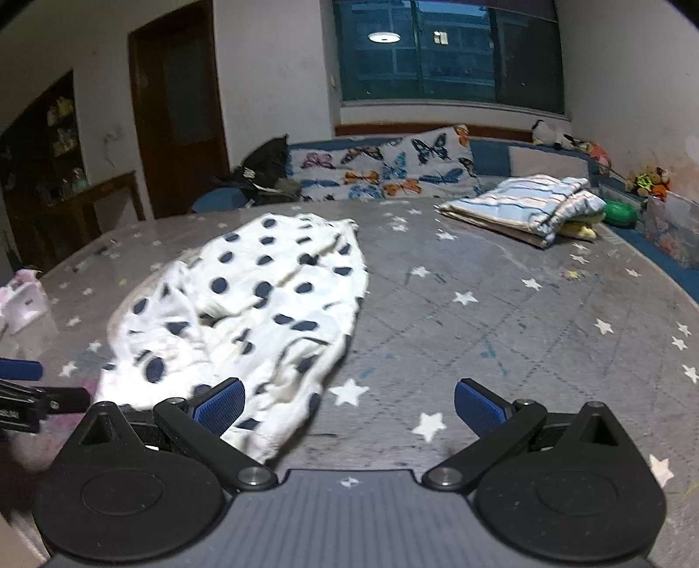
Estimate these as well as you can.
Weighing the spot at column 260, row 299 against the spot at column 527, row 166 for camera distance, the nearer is the spot at column 260, row 299.
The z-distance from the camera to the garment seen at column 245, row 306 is 31.3 cm.
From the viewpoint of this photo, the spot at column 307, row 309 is 30.6 cm away.
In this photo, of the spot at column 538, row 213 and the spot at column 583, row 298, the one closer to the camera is the spot at column 583, row 298.
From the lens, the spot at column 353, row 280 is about 33.5 cm away.
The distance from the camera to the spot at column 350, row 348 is 25.3 cm.
